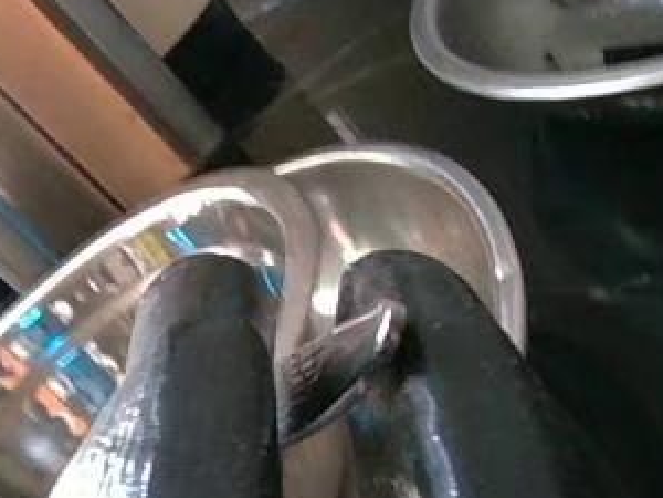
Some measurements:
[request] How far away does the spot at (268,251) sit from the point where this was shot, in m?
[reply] around 0.179 m
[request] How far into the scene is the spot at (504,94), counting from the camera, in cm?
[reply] around 17.4 cm
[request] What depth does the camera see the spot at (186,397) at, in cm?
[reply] around 6.4 cm
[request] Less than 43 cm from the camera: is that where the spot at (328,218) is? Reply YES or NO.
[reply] YES
